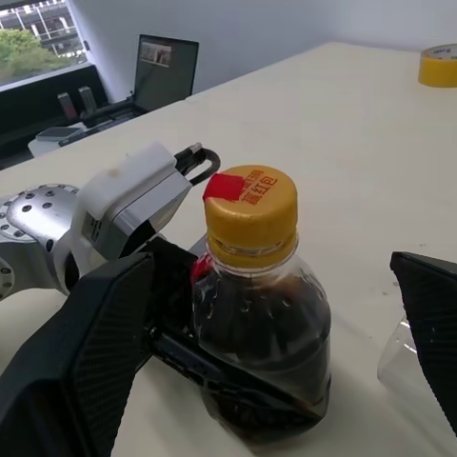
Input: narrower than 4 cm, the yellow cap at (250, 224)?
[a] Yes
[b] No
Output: a
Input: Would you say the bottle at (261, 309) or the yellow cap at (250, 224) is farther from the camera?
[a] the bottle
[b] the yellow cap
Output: a
